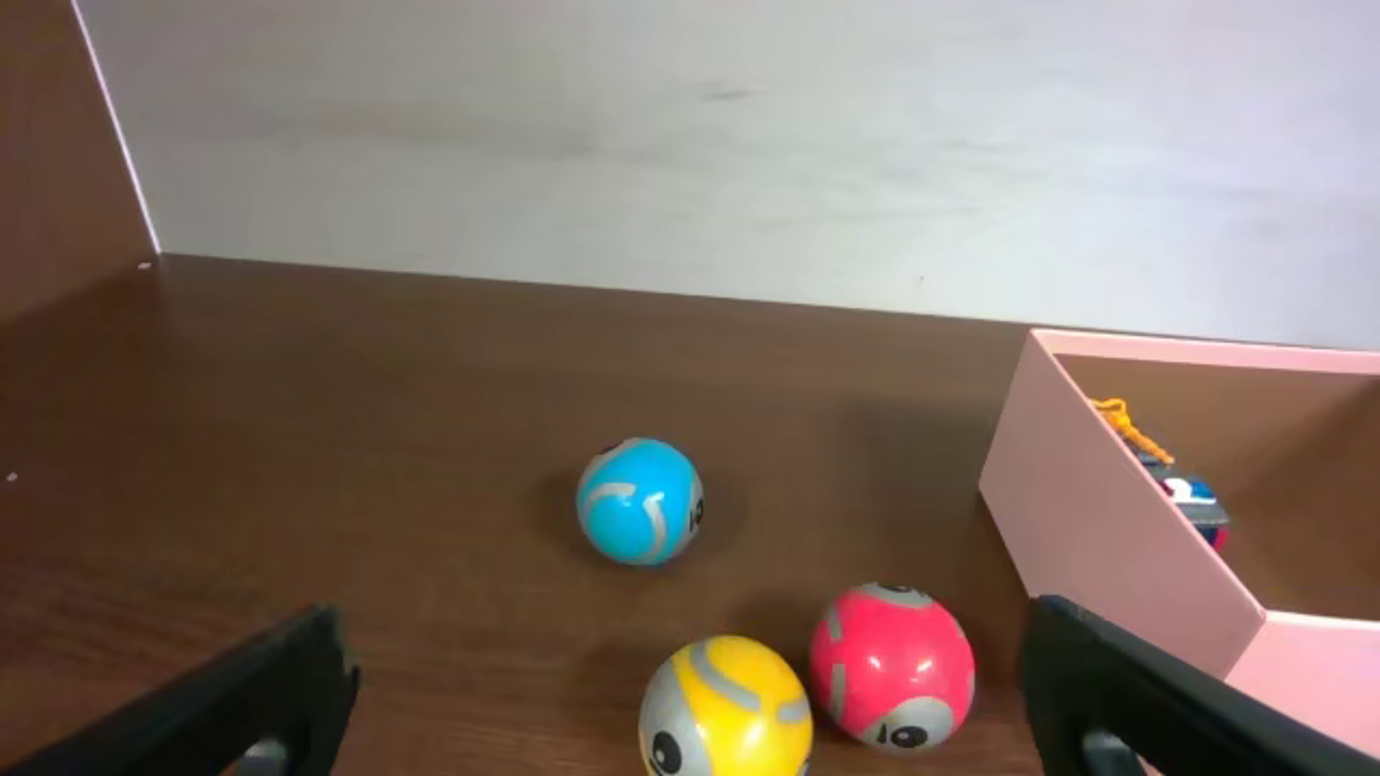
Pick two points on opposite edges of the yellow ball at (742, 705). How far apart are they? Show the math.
Real span ≈ 5.5 cm
Edge pixels: (643, 705), (807, 705)
Span in pixels = 807 − 643 = 164 px
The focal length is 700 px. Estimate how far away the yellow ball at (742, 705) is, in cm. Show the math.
Distance = focal length × real span ÷ span in pixels = 700 × 5.5 ÷ 164 = 23.5 cm
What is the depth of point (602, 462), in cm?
33.0
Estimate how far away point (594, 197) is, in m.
0.608
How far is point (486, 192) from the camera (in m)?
0.616
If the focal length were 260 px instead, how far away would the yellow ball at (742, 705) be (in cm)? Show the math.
Distance = focal length × real span ÷ span in pixels = 260 × 5.5 ÷ 164 = 8.7 cm
